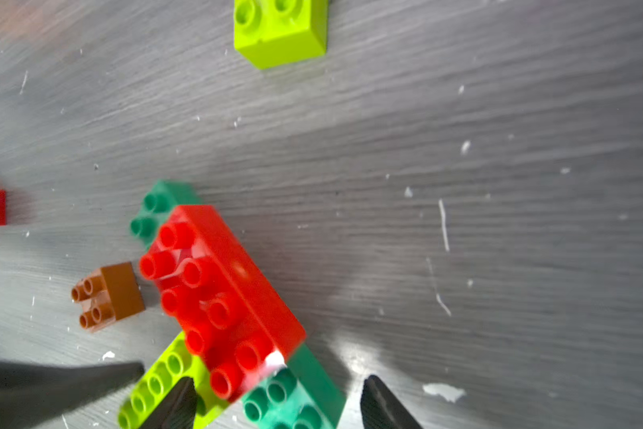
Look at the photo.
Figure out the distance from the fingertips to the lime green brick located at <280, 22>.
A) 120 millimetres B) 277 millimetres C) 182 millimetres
A) 120 millimetres
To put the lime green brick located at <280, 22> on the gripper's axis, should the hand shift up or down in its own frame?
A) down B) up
B) up
